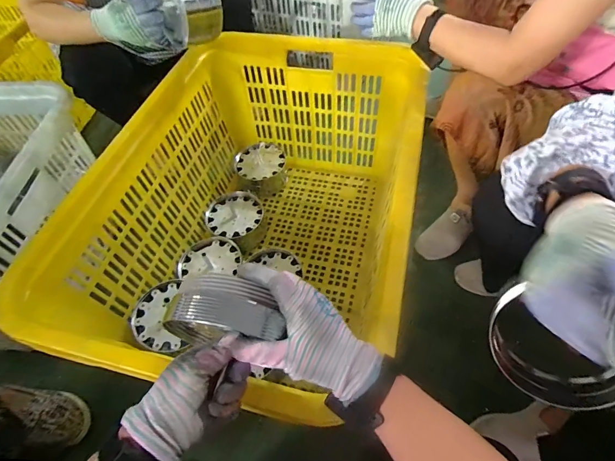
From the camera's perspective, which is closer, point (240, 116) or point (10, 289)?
point (10, 289)

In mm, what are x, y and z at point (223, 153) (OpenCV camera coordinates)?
(-254, -233, 1072)

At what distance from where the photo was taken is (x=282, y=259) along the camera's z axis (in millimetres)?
901

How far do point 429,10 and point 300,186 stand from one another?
573mm

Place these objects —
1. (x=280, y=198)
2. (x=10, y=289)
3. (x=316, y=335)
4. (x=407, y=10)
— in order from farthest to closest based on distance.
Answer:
(x=280, y=198) > (x=407, y=10) > (x=10, y=289) > (x=316, y=335)

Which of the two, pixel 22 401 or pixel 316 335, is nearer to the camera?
pixel 316 335

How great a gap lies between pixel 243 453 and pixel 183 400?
0.52 metres

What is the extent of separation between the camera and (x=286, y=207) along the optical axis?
1.06 meters

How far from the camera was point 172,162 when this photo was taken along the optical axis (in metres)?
0.86

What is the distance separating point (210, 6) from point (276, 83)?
0.29m

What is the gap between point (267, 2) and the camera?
3.969ft

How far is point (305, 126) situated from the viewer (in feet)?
3.50

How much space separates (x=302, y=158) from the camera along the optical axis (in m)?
1.14

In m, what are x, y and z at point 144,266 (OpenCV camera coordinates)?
(-0.379, 0.084, 0.824)

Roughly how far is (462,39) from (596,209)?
47.3 centimetres

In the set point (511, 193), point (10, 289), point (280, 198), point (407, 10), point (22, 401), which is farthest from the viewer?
point (280, 198)

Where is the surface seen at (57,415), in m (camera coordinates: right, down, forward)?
(-0.548, 0.408, 0.780)

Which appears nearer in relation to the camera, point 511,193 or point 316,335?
point 316,335

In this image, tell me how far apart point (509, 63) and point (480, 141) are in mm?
143

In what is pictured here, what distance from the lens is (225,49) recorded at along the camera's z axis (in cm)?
91.5

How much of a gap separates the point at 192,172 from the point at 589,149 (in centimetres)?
83.7

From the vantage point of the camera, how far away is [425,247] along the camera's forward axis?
3.140 feet

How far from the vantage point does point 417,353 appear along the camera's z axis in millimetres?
887
